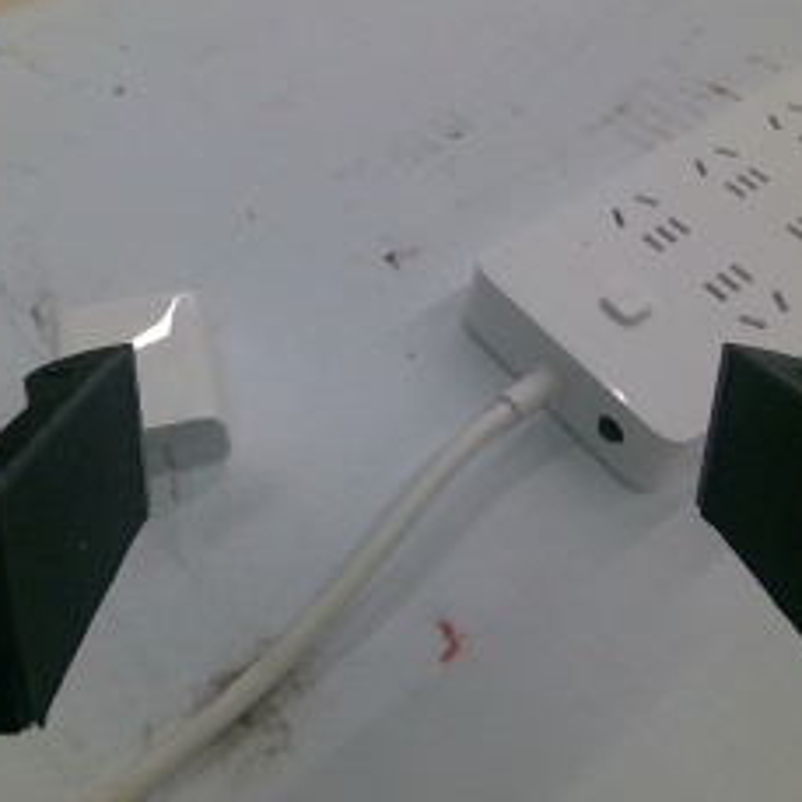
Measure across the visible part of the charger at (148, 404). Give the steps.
Physical size ≈ 5.3 cm
Opposite edges: (125, 303), (164, 471)
Size in the image = √((164 - 125)² + (471 - 303)²) = 172 px
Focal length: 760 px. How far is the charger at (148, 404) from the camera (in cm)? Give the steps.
Distance = focal length · physical size / size in the image = 760 · 5.3 / 172 = 23.4 cm
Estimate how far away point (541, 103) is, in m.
0.330
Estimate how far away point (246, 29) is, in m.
0.361
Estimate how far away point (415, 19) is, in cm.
36.6
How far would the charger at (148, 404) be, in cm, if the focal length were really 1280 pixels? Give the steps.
Distance = focal length · physical size / size in the image = 1280 · 5.3 / 172 = 39.4 cm
